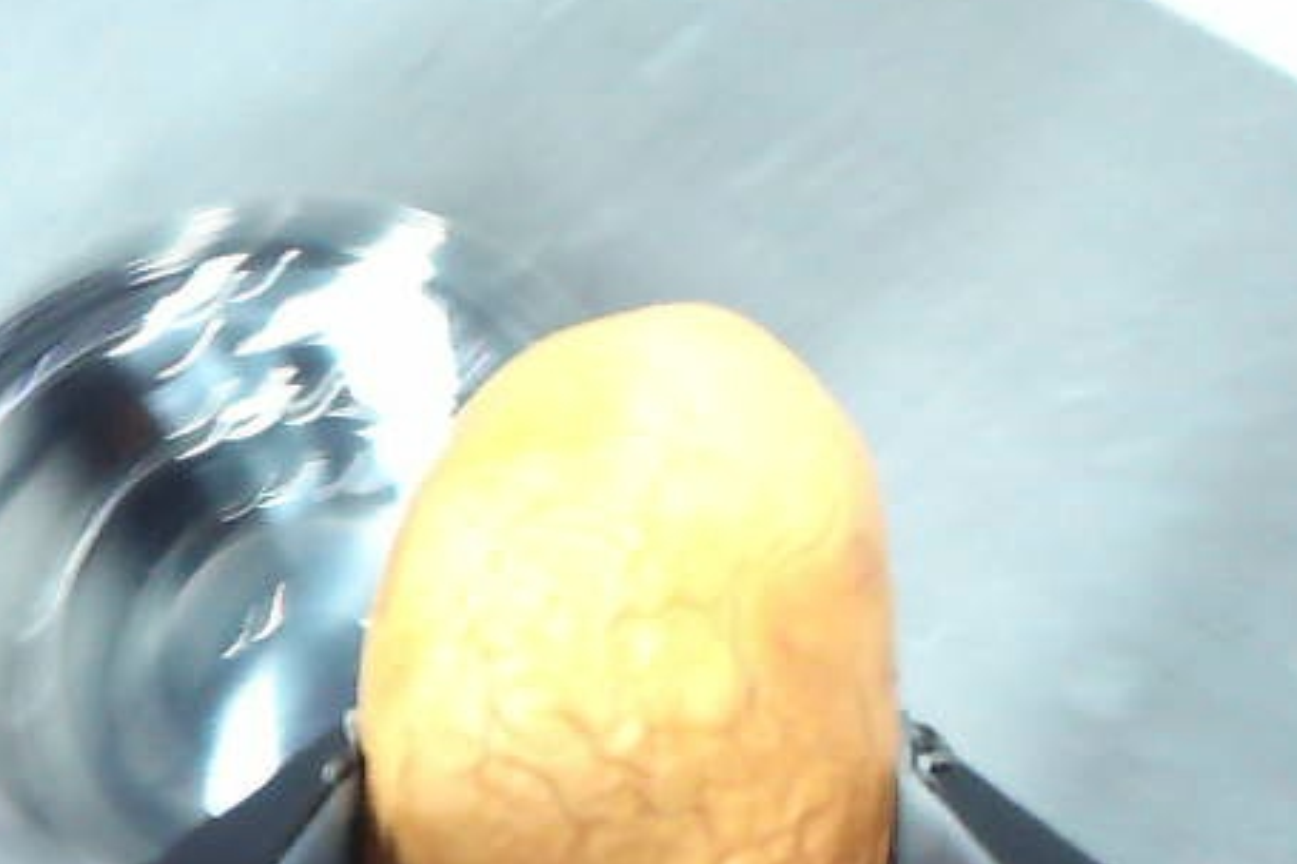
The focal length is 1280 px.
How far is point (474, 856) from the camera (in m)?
0.108
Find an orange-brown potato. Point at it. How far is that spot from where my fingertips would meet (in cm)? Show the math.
Where the fingertips would meet: at (625, 748), depth ~ 13.4 cm
Orange-brown potato: at (625, 702), depth ~ 10.7 cm
Forward = object depth - fingertip depth = 10.7 - 13.4 = -2.7 cm
Right of the fingertips ~ 0.0 cm
Down from the fingertips ~ -0.9 cm
Straight-line distance = sqrt(forward**2 + right**2 + down**2) = sqrt((-2.7)**2 + 0.0**2 + (-0.9)**2) = 2.8 cm
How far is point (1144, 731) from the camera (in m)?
0.502
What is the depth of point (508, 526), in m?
0.116
